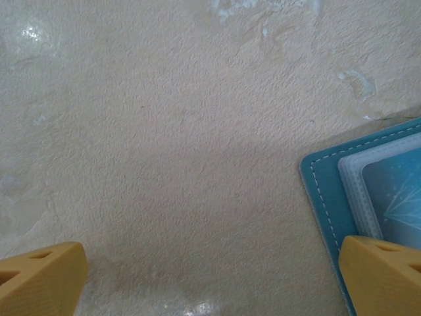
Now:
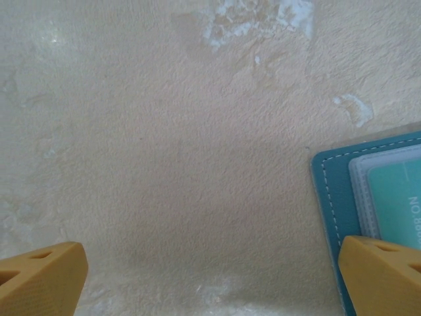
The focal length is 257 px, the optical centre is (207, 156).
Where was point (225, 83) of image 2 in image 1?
[233, 54]
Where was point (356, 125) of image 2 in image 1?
[359, 100]
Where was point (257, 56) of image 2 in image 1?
[265, 29]
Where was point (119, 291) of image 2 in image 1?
[111, 270]
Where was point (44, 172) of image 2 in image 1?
[32, 140]
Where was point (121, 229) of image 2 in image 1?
[116, 202]
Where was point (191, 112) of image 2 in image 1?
[197, 81]
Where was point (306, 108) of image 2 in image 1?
[311, 82]
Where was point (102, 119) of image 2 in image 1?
[101, 85]
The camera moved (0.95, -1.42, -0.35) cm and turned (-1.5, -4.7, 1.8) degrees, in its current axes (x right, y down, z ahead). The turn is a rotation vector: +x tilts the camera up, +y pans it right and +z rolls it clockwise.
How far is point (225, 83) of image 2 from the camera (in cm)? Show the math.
Match in image 1: (233, 54)
Lens distortion: small
With the camera's turn undone = (233, 54) rotated by (1.5, 4.7, -1.8) degrees = (252, 44)
Parallax in y = 44 - 83 = -39 px
Pixels from centre = 44 - 156 = -112 px
Depth = (focal length * move down - pixels from centre * move ahead) / parallax = (257 * (-1.42) - (-112) * (-0.35)) / (-39) = (-364.94 - 39.2) / (-39) = -404.14 / (-39) = 10.4 cm
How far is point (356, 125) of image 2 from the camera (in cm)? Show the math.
Match in image 1: (359, 100)
Lens distortion: small
With the camera's turn undone = (359, 100) rotated by (1.5, 4.7, -1.8) degrees = (388, 84)
Parallax in y = 84 - 125 = -41 px
Pixels from centre = 84 - 156 = -72 px
Depth = (focal length * move down - pixels from centre * move ahead) / parallax = (257 * (-1.42) - (-72) * (-0.35)) / (-41) = (-364.94 - 25.2) / (-41) = -390.14 / (-41) = 9.5 cm
